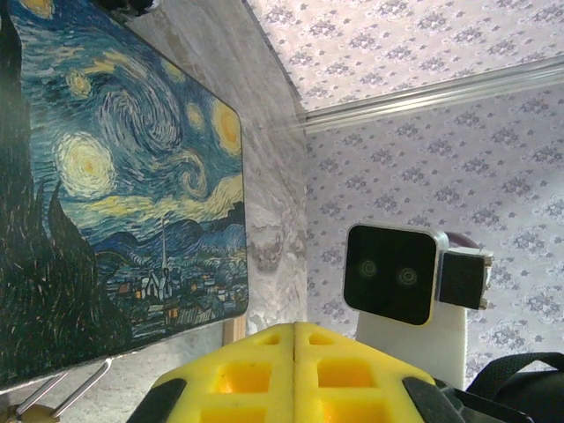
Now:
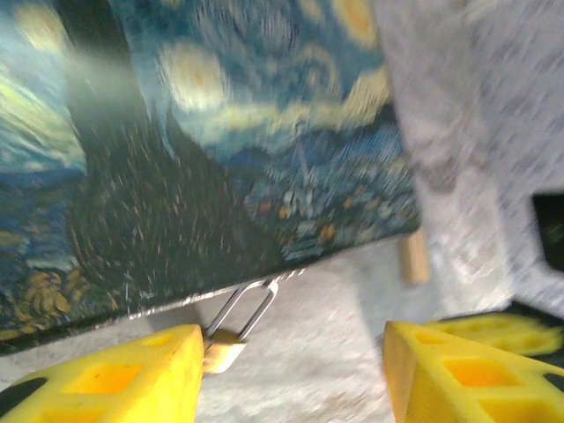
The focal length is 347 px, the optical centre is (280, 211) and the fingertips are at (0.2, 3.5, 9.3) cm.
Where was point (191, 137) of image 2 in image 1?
[70, 220]
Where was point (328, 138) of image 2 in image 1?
[188, 229]
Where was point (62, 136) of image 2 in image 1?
out of view
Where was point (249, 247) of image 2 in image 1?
[103, 326]
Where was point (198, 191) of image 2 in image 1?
[66, 272]
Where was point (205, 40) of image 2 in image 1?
[103, 133]
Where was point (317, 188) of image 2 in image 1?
[172, 272]
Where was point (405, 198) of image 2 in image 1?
[240, 284]
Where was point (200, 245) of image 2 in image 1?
[56, 324]
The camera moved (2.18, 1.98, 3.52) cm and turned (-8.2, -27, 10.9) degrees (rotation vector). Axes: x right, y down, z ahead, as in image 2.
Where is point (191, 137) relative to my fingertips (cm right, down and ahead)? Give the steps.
Same point in image 1: (70, 220)
Lens distortion: small
Without the rotation = (70, 220) rotated by (8.2, 27, -10.9) degrees = (254, 192)
Shift in x = 254 - 191 = 63 px
Pixels from centre = 254 - 280 = -26 px
Depth = (focal length · move right - pixels from centre · move ahead) / shift = (347 · 2.18 - (-26) · 3.52) / 63 = (756.46 - (-91.52)) / 63 = 847.98 / 63 = 13.5 cm
Right of the camera = (x - centre x) · depth / focal length = (191 - 280) · 13.5 / 347 = -3.5 cm
Down from the camera = (y - centre y) · depth / focal length = (137 - 211) · 13.5 / 347 = -2.9 cm
Offset = (right, down, depth) - fingertips = (-3.5, -2.9, 13.5) - (0.2, 3.5, 9.3) = (-3.7, -6.4, 4.2) cm
Between the fingers? no
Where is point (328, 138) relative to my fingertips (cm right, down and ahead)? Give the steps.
Same point in image 1: (188, 229)
Lens distortion: small
Without the rotation = (188, 229) rotated by (8.2, 27, -10.9) degrees = (354, 180)
Shift in y = 180 - 138 = 42 px
Pixels from centre = 180 - 211 = -31 px
Depth = (focal length · move down - pixels from centre · move ahead) / shift = (347 · 1.98 - (-31) · 3.52) / 42 = (687.06 - (-109.12)) / 42 = 796.18 / 42 = 19.0 cm
Right of the camera = (x - centre x) · depth / focal length = (328 - 280) · 19.0 / 347 = 2.6 cm
Down from the camera = (y - centre y) · depth / focal length = (138 - 211) · 19.0 / 347 = -4.0 cm
Offset = (right, down, depth) - fingertips = (2.6, -4.0, 19.0) - (0.2, 3.5, 9.3) = (2.4, -7.5, 9.7) cm
Between the fingers? no
